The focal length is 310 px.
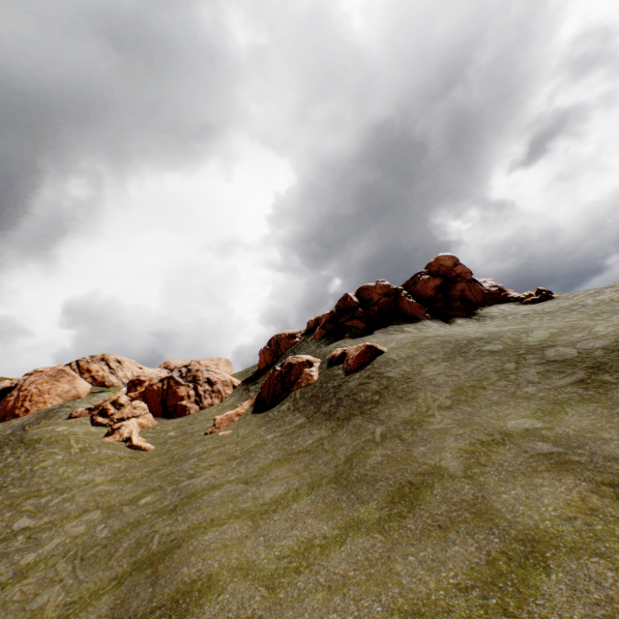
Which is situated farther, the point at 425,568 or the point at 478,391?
the point at 478,391

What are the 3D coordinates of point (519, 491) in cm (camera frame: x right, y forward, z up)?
(542, 797, -469)

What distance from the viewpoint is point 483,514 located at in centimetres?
763

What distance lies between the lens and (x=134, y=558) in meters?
10.1

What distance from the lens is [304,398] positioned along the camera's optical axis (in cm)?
2095

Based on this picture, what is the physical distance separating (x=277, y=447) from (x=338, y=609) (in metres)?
10.1

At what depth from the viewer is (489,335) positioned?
751 inches

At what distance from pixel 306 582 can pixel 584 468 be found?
778 centimetres

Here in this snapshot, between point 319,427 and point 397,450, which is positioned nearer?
point 397,450

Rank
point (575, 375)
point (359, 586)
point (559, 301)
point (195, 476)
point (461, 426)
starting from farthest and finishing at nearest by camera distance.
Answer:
point (559, 301) → point (195, 476) → point (575, 375) → point (461, 426) → point (359, 586)

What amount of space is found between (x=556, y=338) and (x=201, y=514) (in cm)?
1834

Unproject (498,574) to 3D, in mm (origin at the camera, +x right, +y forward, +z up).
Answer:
(3713, 6078, -5214)

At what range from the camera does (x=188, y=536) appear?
9828 mm

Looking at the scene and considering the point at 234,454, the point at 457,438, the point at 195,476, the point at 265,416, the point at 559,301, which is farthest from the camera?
the point at 559,301

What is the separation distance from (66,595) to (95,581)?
2.64ft

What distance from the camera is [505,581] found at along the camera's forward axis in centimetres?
591

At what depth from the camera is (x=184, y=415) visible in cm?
3203

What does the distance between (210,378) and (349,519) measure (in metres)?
30.3

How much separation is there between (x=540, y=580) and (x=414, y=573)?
2.28 meters

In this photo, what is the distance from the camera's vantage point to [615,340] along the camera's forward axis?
1363 cm

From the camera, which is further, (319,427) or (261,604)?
(319,427)

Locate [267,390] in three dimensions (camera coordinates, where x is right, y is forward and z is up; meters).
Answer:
(-3.53, 26.00, -6.78)

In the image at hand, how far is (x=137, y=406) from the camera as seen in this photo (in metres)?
29.0
